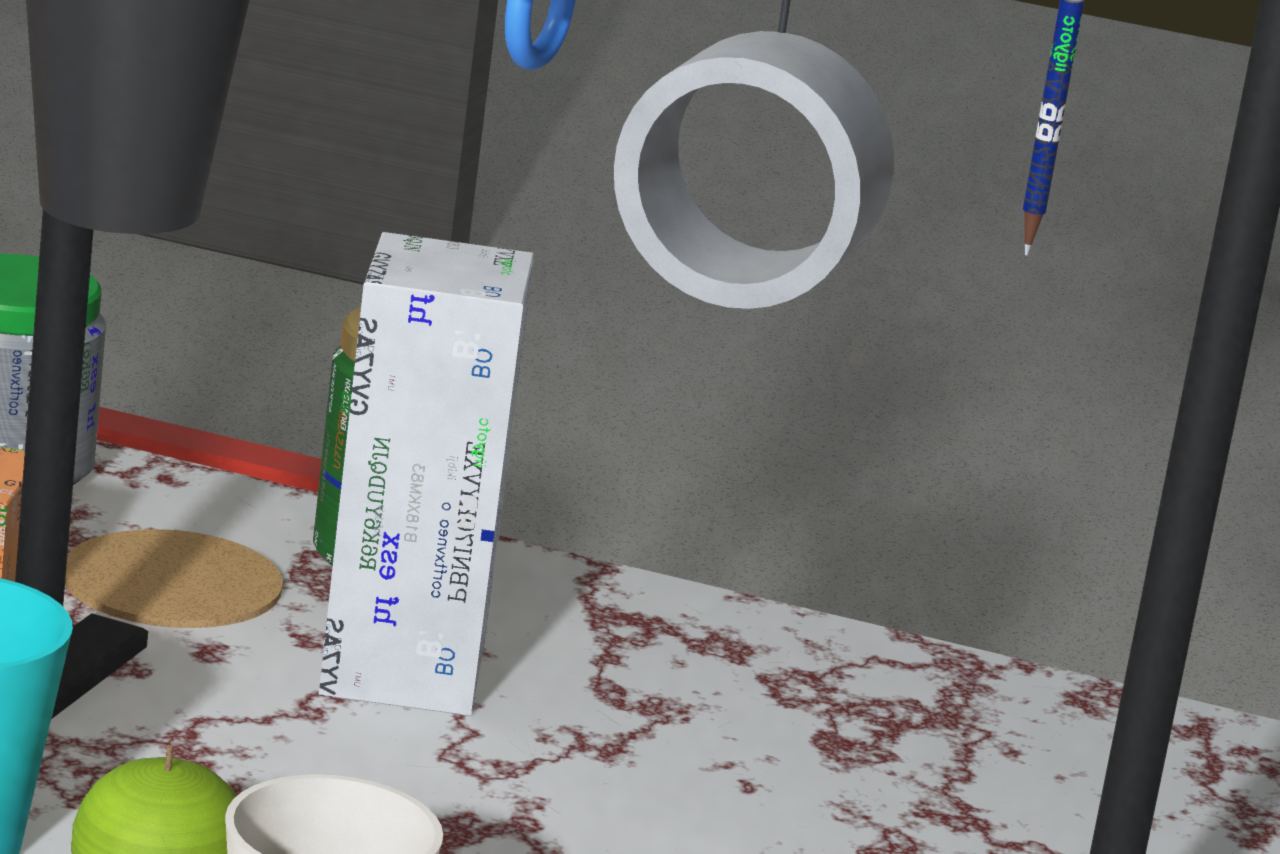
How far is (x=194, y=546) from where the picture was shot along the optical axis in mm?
1696

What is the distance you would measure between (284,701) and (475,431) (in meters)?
0.153

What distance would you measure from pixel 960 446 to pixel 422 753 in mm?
2331

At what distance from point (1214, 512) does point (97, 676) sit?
20.40 inches

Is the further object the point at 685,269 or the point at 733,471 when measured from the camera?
the point at 733,471

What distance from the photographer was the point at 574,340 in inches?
156.29

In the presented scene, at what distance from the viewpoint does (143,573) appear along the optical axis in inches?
65.31

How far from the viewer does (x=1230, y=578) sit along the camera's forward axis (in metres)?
3.563

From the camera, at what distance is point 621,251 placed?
14.088 feet

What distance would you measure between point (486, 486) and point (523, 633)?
150 mm

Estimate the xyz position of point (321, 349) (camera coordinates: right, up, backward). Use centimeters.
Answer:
(-34.9, 8.5, -383.4)

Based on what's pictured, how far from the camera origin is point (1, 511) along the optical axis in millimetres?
1537

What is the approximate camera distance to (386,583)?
1.550m

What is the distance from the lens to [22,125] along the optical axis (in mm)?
4450

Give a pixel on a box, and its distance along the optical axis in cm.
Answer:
(424, 472), 153.0 cm

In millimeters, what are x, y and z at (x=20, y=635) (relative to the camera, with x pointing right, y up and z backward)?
(-249, -84, -1405)

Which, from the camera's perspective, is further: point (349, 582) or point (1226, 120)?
point (1226, 120)

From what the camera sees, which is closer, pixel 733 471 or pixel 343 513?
pixel 343 513

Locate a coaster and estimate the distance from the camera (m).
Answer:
[172,578], 1.658 m
